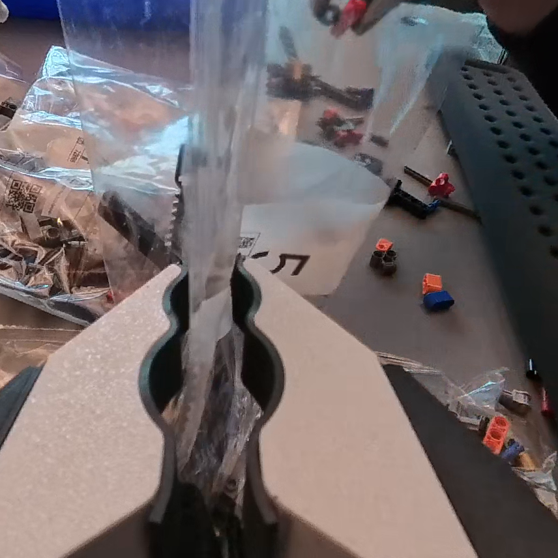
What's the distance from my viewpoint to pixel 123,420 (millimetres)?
I'd say 79 millimetres.
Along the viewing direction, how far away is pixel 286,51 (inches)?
Somewhere near 5.9 inches.
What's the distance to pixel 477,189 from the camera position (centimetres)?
39.7 centimetres.
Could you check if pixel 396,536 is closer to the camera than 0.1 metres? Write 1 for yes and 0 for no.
1
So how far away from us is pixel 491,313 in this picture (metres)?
About 0.318 metres from the camera.
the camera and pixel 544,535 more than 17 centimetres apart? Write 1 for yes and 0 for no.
0
